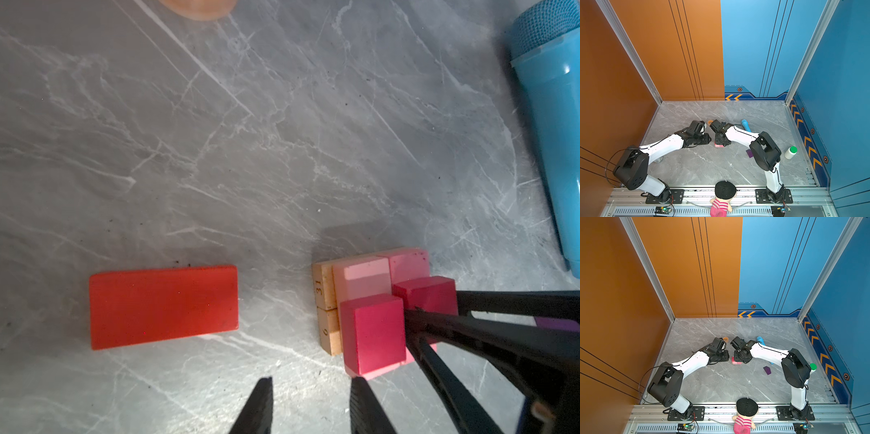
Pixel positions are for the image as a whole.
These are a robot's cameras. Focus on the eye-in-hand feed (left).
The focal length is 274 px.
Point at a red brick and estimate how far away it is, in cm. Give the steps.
Location: (163, 306)
Opposite edges: (162, 269), (166, 339)
Size in the image = √((166 − 162)² + (339 − 269)²) = 70 px
Real size ≈ 3.0 cm
Depth = focal length × real size ÷ size in the image = 274 × 3.0 ÷ 70 = 11.7 cm
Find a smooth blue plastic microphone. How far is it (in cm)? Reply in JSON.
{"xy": [557, 145], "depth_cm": 23.8}
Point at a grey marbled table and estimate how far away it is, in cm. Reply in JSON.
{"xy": [312, 125], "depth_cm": 17.1}
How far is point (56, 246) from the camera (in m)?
0.12
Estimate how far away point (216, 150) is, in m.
0.15
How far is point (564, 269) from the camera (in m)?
0.28
